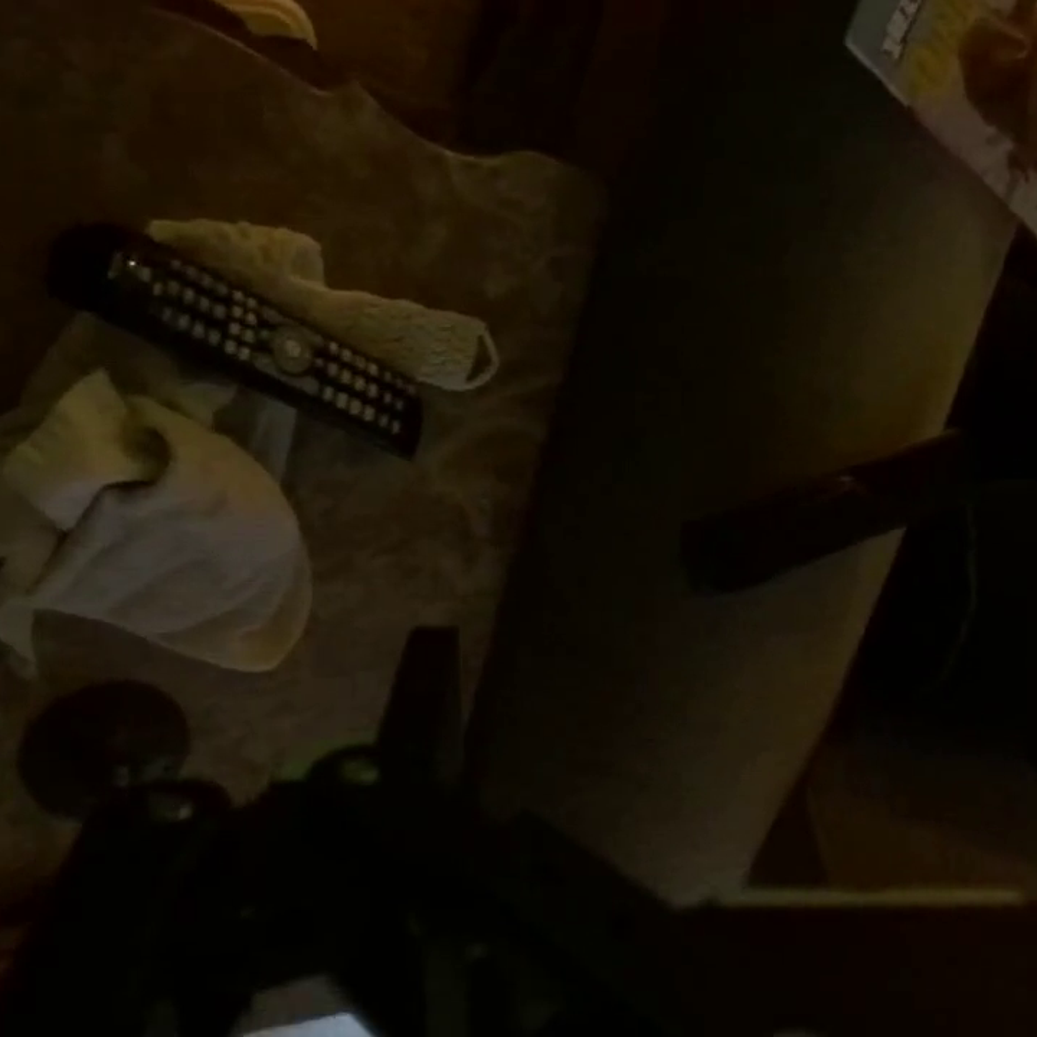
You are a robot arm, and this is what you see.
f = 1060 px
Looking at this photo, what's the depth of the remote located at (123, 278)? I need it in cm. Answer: 49.5
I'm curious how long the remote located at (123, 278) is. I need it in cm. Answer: 21.5
